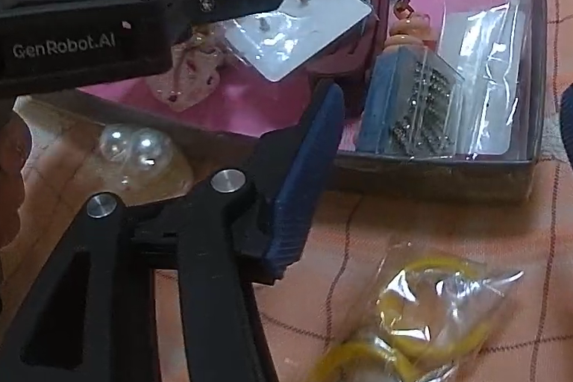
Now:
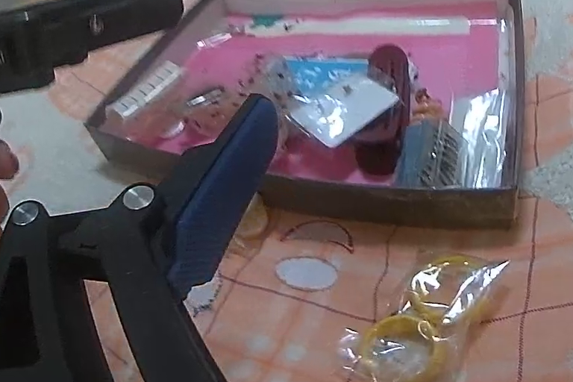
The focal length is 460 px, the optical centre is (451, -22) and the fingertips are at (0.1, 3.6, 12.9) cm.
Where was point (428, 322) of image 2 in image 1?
[401, 358]
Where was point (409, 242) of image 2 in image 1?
[378, 223]
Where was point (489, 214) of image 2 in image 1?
[493, 193]
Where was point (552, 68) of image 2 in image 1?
out of view
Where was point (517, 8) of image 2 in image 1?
out of view
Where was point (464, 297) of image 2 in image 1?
[453, 322]
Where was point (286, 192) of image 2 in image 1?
[209, 148]
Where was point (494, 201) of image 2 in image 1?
[500, 178]
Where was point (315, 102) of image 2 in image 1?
[258, 17]
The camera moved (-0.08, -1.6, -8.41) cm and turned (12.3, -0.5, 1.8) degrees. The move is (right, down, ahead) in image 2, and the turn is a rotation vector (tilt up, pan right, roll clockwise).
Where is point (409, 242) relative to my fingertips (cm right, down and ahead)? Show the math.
In image 1: (378, 223)
Lens distortion: too large to triangulate
Estimated depth: about 21.7 cm
Right of the camera: about -2.3 cm
Down from the camera: about 14.2 cm
Offset = (right, down, depth) - fingertips = (-2.3, 14.2, 21.7) - (0.1, 3.6, 12.9) = (-2.4, 10.6, 8.8) cm
Between the fingers? no
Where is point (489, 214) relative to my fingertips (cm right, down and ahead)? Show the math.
In image 1: (493, 193)
Lens distortion: too large to triangulate
Estimated depth: about 21.5 cm
Right of the camera: about 2.0 cm
Down from the camera: about 12.2 cm
Offset = (right, down, depth) - fingertips = (2.0, 12.2, 21.5) - (0.1, 3.6, 12.9) = (1.9, 8.6, 8.6) cm
Between the fingers? no
